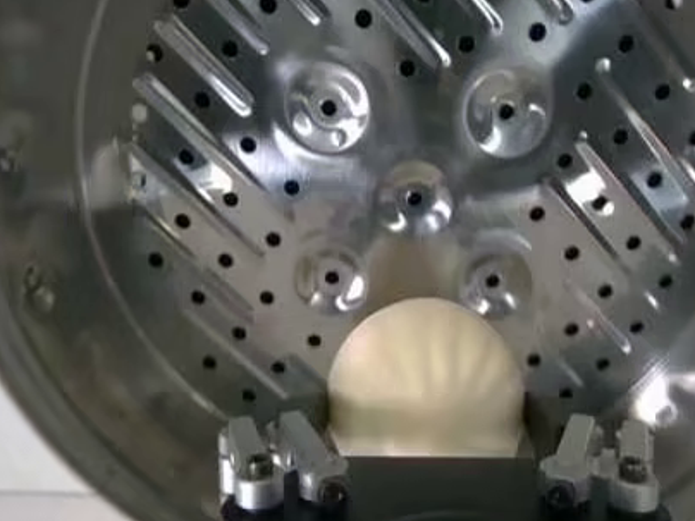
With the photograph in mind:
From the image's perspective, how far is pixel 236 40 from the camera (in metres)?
0.234

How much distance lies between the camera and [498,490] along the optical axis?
0.148 m

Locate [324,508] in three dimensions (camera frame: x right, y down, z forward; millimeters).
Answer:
(-6, 63, 146)

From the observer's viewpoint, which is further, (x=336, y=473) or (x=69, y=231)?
(x=69, y=231)

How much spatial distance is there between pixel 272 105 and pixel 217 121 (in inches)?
0.96

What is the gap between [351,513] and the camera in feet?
0.466

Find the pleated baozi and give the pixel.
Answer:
[424,373]

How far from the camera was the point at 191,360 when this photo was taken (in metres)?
0.281

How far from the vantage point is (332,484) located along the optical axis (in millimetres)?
149

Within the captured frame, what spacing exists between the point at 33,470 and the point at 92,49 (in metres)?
0.393

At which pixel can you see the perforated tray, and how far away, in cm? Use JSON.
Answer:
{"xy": [362, 159], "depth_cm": 24.6}

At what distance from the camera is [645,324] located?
0.832 ft

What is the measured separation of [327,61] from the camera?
0.234 meters

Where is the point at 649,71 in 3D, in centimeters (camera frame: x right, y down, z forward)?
(12.3, -7.7, 22.2)

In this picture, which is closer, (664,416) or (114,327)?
(664,416)

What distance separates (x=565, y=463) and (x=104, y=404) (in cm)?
17.5

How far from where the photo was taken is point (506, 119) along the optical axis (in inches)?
9.27

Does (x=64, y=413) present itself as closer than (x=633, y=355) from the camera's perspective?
Yes

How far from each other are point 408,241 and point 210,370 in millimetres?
116
